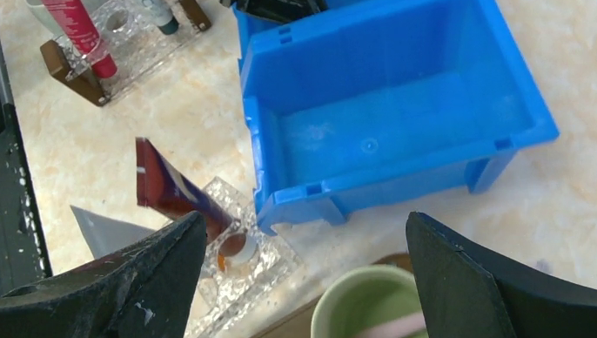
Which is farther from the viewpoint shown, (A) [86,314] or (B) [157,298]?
(B) [157,298]

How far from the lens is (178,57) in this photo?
0.51m

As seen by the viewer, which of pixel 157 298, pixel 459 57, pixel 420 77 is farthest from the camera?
pixel 420 77

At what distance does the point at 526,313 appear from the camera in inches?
2.58

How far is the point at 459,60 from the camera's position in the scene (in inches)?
14.48

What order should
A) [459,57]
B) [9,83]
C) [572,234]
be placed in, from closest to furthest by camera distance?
[572,234] < [459,57] < [9,83]

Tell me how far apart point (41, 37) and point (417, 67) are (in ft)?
1.91

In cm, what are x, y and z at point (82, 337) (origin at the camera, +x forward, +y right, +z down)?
(7.1, -4.0, 3.1)

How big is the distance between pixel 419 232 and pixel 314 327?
13.6 centimetres

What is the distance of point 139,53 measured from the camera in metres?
0.52

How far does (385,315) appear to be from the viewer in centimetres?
26.5

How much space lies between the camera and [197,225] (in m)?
0.14

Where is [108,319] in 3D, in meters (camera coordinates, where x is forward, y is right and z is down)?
(0.080, -0.040, 0.031)

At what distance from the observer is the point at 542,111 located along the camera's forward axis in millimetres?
250

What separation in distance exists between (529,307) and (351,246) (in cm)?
30.3

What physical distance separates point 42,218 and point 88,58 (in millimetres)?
204

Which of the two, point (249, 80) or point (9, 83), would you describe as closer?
point (249, 80)

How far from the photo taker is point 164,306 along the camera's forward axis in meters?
0.11

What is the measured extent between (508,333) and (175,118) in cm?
46.1

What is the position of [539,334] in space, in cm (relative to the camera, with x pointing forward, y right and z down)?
(6.2, 4.2, 2.8)

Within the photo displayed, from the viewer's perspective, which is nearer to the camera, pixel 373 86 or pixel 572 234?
pixel 572 234

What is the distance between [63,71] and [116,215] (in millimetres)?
180

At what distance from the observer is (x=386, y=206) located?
0.37 meters
